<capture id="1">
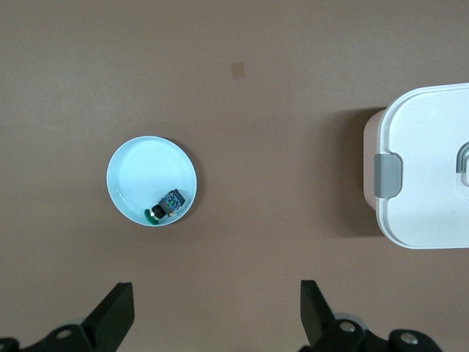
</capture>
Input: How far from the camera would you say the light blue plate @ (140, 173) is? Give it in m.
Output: Maybe 0.582 metres.
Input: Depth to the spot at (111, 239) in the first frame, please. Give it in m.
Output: 0.617 metres from the camera.
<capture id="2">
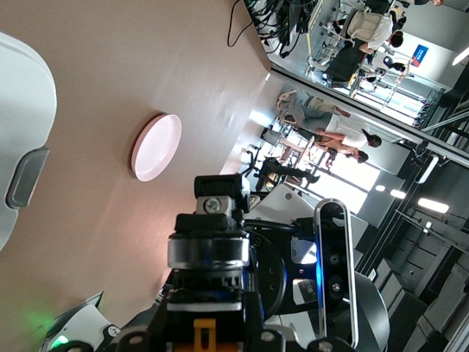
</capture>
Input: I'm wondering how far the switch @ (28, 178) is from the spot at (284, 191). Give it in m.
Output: My estimate is 0.260 metres.
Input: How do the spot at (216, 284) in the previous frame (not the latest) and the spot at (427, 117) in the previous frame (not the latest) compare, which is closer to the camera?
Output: The nearer one is the spot at (427, 117) in the previous frame (not the latest).
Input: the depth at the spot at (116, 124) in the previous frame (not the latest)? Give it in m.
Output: Depth: 0.570 metres.
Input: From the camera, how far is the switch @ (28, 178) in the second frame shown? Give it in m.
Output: About 0.321 metres.
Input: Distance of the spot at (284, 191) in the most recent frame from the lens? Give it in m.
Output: I'd estimate 0.367 metres.
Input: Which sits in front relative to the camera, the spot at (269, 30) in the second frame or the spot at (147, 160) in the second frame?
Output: The nearer one is the spot at (147, 160) in the second frame.
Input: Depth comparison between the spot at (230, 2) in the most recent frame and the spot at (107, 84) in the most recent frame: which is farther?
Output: The spot at (230, 2) in the most recent frame sits farther back.
